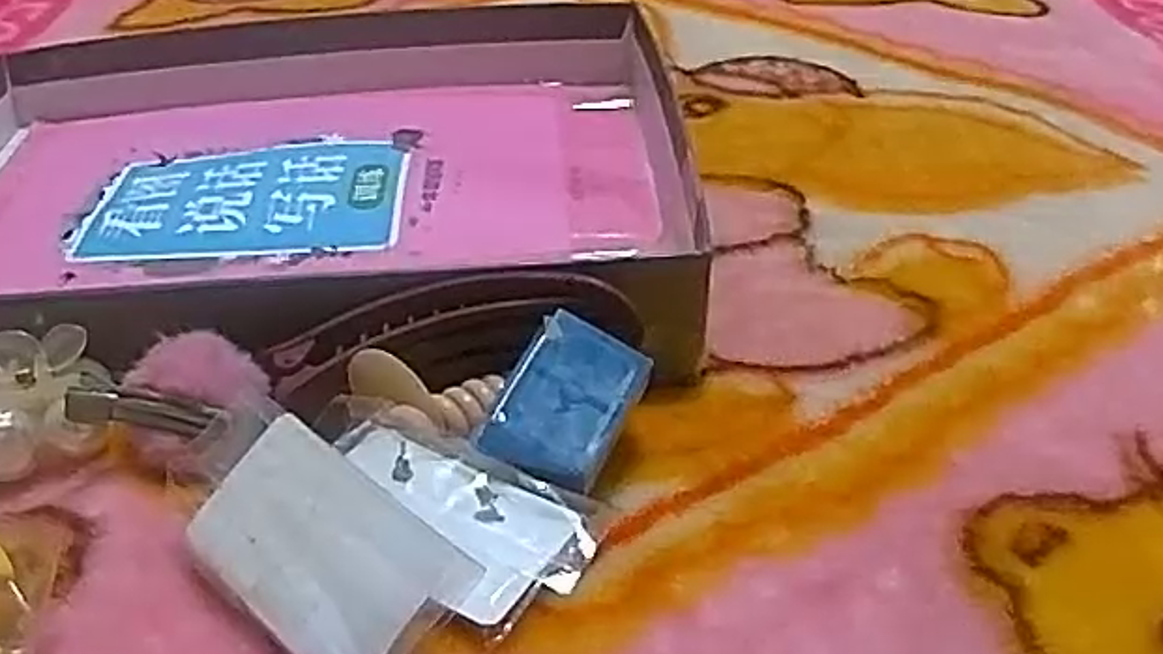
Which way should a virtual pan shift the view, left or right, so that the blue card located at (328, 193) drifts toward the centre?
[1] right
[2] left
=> [2]
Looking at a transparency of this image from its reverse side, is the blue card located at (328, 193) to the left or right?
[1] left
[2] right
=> [2]
